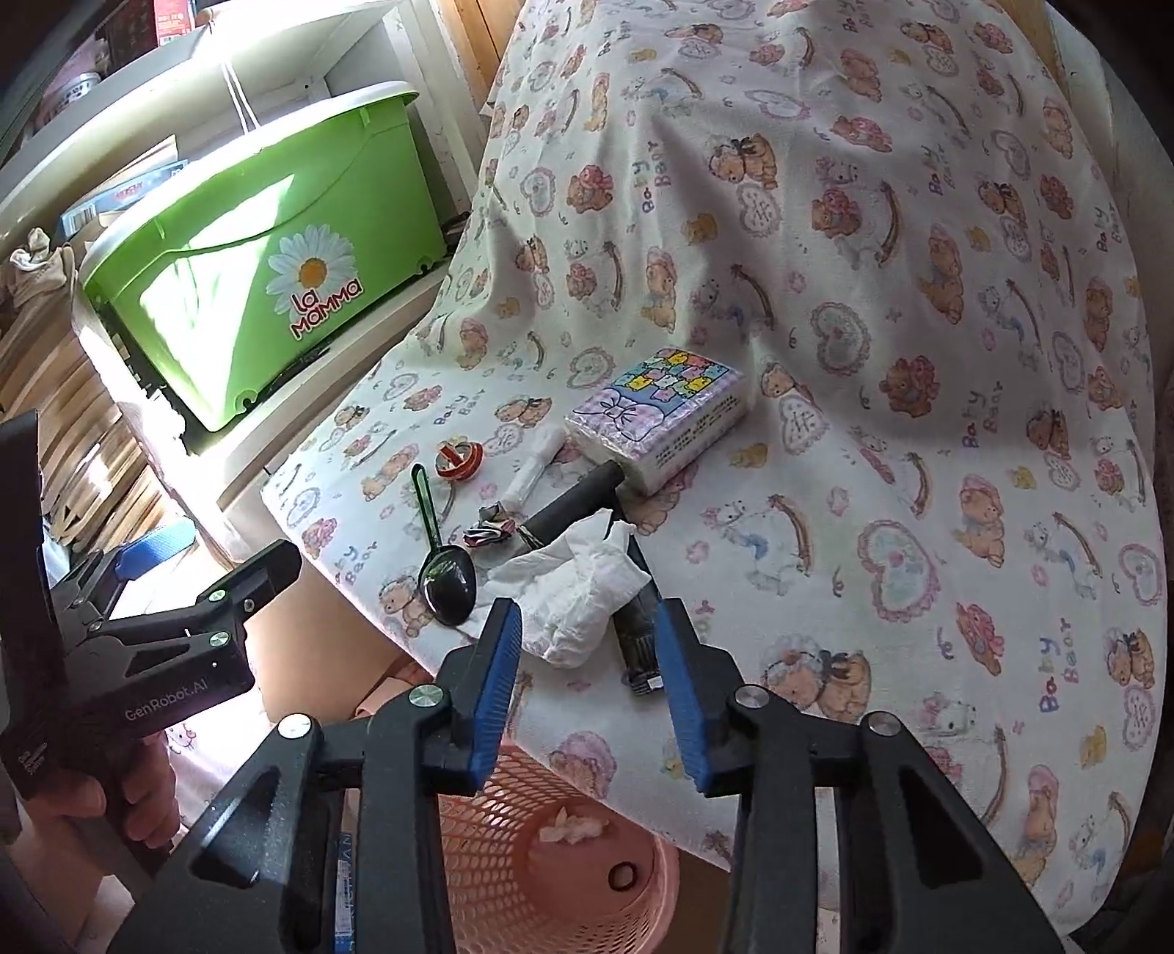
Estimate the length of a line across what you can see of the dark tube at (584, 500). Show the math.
Real size ~ 4.9 cm
Edges: (528, 545), (622, 471)
Size in pixels = sqrt((622 - 528)**2 + (545 - 471)**2) = 120 px
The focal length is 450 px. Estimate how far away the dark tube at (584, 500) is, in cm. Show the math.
Depth = focal length * real size / size in pixels = 450 * 4.9 / 120 = 18.4 cm
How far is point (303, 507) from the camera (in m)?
0.262
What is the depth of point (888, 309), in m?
0.157
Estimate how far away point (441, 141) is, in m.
0.444
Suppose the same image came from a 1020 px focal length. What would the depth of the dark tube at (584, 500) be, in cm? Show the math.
Depth = focal length * real size / size in pixels = 1020 * 4.9 / 120 = 41.6 cm
